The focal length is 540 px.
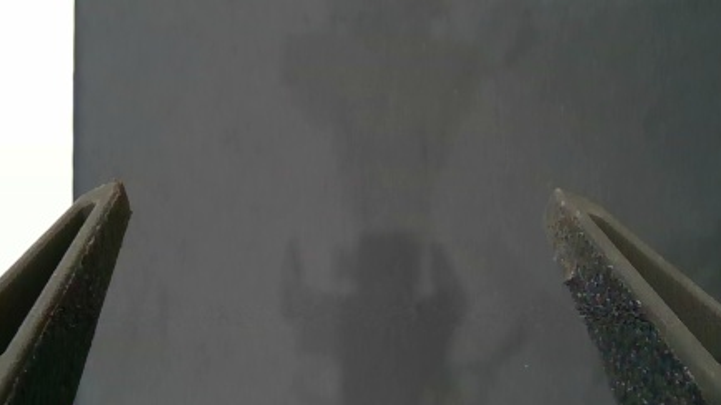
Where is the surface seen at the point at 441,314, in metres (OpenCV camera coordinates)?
(0.058, 0.083, 0.408)

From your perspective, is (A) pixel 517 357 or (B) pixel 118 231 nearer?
(B) pixel 118 231

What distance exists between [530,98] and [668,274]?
323mm

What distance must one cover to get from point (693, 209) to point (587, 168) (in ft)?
0.248

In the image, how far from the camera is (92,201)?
10.8 centimetres

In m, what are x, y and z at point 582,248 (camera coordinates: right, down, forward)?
(0.044, 0.009, 0.115)

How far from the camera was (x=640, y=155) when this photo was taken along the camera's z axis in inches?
15.98

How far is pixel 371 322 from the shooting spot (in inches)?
16.16

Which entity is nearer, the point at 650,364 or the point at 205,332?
the point at 650,364

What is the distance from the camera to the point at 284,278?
414 millimetres

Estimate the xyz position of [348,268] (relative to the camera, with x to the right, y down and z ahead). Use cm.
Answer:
(-1.1, 5.0, 41.2)

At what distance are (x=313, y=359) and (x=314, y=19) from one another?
262 millimetres

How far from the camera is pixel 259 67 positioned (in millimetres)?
418

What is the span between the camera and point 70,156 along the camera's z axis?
426 mm

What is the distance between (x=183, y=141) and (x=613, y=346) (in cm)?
37.5

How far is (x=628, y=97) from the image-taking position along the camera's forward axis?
407mm

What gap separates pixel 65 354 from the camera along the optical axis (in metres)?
0.083

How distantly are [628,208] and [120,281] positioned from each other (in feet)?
1.275

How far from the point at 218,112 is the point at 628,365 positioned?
1.216 feet

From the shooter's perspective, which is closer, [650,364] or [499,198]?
[650,364]

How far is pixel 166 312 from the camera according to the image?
0.417m
